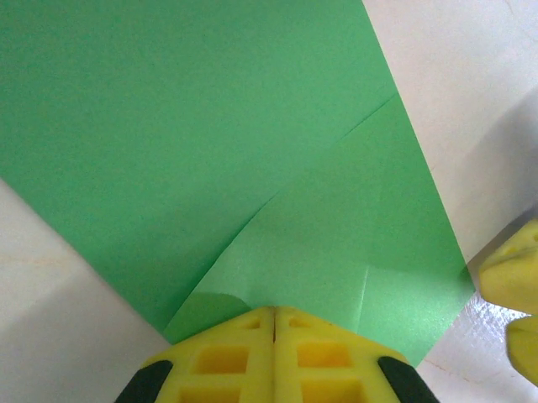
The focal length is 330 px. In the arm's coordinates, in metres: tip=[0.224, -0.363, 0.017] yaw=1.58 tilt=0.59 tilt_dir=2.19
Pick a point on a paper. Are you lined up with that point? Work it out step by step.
Paper: pixel (354, 247)
Where the gripper would land: (272, 321)
Gap right in the image: about 0.030 m
Gap up in the image: about 0.019 m
Image right, in the arm's axes = (cos(yaw), sin(yaw)) = (cos(1.58), sin(1.58)) = (-0.009, 1.000)
Image up, in the arm's axes = (-sin(yaw), cos(yaw)) = (-1.000, -0.009)
Move = gap right * image right + gap up * image up = 0.030 * (-0.009, 1.000) + 0.019 * (-1.000, -0.009) = (-0.019, 0.030) m
New position = tip + move = (0.224, -0.363) + (-0.019, 0.030) = (0.205, -0.333) m
Length of the move = sqrt((-0.019)^2 + 0.030^2) = 0.036 m
Lined up (within 0.02 m)? 0.036 >= 0.02, so no
